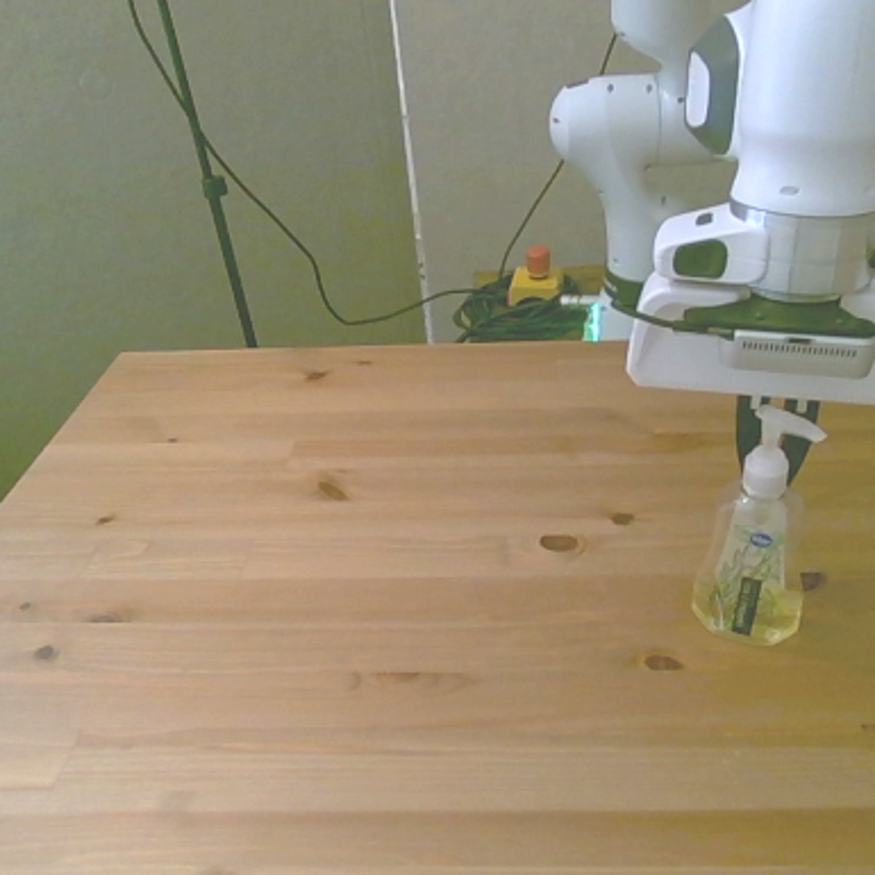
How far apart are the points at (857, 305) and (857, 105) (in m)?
0.121
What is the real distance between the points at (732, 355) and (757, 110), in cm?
15.0
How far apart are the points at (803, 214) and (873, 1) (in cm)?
11.1
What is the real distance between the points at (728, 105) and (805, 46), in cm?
7.3
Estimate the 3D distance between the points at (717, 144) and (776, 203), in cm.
7.1
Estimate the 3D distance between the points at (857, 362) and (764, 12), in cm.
21.1
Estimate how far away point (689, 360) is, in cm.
57.2
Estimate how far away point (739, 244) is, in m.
0.514
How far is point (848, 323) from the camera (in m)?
0.544
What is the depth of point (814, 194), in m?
0.489
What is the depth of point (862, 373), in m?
0.553
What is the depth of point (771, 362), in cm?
56.2
